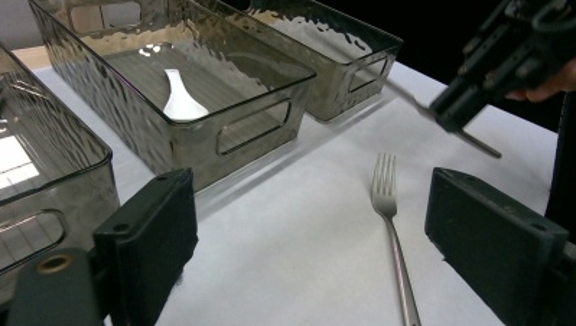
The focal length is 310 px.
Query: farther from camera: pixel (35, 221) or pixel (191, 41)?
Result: Pixel (191, 41) is farther.
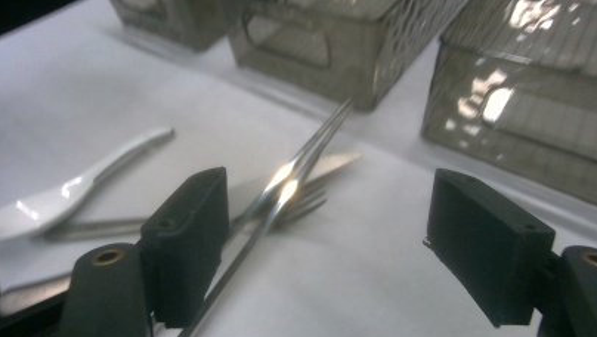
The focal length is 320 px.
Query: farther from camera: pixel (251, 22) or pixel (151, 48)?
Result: Pixel (151, 48) is farther.
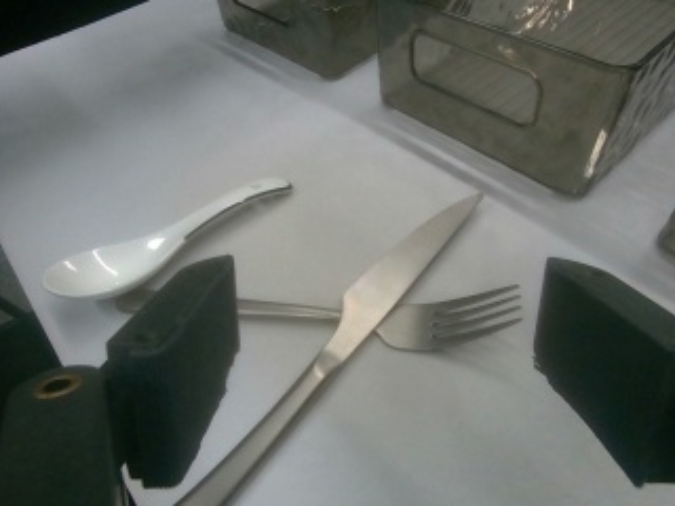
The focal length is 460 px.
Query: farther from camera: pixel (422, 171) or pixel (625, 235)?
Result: Pixel (422, 171) is farther.
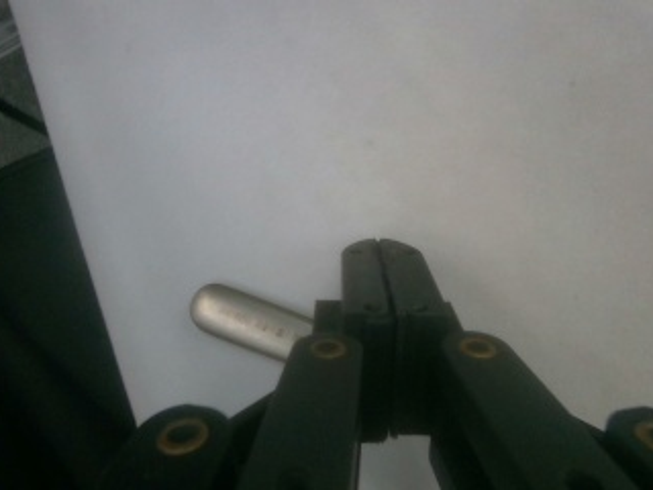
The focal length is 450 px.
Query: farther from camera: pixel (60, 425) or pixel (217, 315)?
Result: Pixel (60, 425) is farther.
